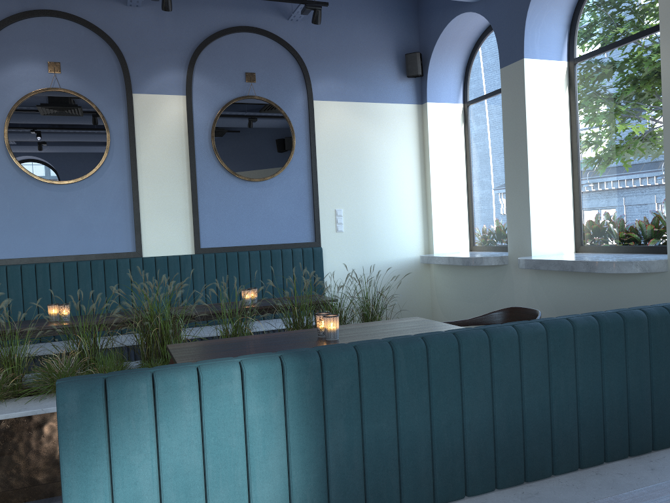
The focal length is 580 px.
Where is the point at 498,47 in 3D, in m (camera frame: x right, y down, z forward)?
(1.47, -1.83, 5.22)

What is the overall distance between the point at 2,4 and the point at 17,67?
55 centimetres

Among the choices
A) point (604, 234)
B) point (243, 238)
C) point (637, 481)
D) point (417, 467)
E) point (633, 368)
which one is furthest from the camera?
point (243, 238)

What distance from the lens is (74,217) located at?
206 inches

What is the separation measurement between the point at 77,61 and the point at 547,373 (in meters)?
5.00

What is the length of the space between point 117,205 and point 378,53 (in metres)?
3.18

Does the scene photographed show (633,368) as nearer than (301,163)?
Yes

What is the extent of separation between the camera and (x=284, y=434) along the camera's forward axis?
1.54 meters

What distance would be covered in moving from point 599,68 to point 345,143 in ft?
8.29

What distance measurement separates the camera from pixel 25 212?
5.10 meters

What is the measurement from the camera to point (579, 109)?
16.5ft

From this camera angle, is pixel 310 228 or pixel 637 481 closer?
pixel 637 481

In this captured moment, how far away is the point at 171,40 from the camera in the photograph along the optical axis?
5539 mm

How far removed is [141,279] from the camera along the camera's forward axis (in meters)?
5.38

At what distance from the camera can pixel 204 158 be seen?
5659 millimetres

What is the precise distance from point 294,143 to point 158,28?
1.67m

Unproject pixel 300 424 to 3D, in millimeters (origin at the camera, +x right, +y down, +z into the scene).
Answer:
(-92, 462, 1555)

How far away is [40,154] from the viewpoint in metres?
5.13

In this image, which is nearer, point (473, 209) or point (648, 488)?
point (648, 488)

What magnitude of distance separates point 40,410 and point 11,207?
2.81 meters

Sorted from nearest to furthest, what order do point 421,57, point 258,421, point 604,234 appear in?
point 258,421, point 604,234, point 421,57

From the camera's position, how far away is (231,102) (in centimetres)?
572

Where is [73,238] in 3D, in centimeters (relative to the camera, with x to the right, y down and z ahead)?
(-236, -12, 525)
